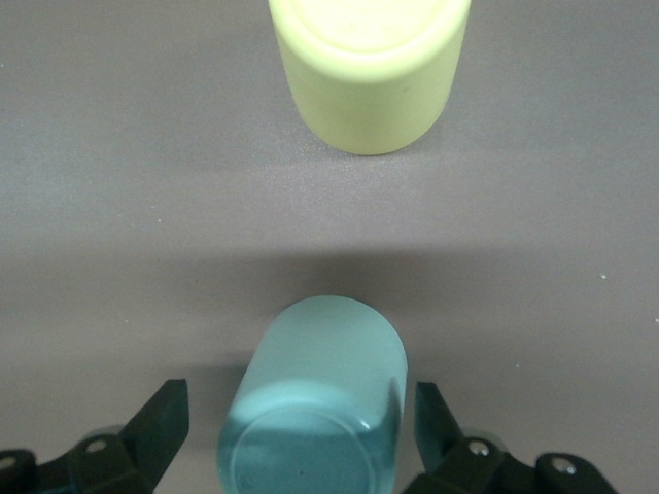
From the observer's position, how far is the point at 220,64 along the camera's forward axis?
0.631 feet

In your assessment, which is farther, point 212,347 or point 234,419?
point 212,347

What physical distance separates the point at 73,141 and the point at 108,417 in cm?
14.8

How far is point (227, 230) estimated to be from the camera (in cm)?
19.9

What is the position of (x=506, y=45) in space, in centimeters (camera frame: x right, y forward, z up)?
(7.9, 18.0, 9.2)

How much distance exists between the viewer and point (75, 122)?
20.2cm

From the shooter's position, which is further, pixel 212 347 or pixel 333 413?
pixel 212 347

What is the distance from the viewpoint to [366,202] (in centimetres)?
19.2

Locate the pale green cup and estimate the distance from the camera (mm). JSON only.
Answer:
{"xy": [373, 91], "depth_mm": 117}

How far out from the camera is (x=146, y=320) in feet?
0.681

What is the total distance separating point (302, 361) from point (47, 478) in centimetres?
7.4

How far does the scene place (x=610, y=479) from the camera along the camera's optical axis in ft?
0.631

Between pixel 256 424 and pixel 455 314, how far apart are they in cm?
11.3

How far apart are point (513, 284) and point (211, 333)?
0.152 metres

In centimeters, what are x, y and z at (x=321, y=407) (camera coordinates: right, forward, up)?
(-0.3, 11.6, -4.6)

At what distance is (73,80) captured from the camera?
20.0cm

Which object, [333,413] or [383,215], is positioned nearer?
[333,413]

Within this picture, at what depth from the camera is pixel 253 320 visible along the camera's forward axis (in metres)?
0.203
